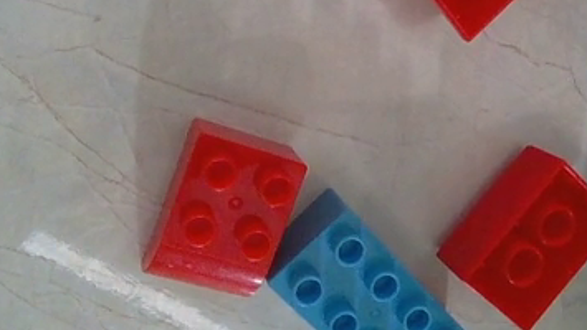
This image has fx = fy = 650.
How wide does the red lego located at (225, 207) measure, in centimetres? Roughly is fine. ~3 cm
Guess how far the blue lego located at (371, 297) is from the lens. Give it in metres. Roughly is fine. ~0.19 m
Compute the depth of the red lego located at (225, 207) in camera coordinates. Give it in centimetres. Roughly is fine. ~17 cm
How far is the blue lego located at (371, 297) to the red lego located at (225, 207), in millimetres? ~53 mm
